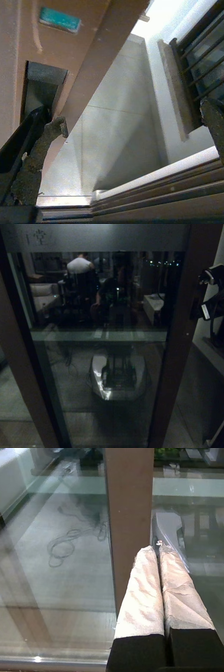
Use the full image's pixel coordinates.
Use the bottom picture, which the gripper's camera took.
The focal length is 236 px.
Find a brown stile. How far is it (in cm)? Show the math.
Pixel: (129, 516)
Opposite edges: (109, 523), (150, 523)
Size in pixels = 150 − 109 = 41 px
Actual size ≈ 8.3 cm
Depth = focal length × actual size / size in pixels = 236 × 8.3 / 41 = 47.8 cm
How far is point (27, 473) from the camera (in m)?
0.457
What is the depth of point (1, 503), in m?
0.505
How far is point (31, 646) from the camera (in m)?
0.978
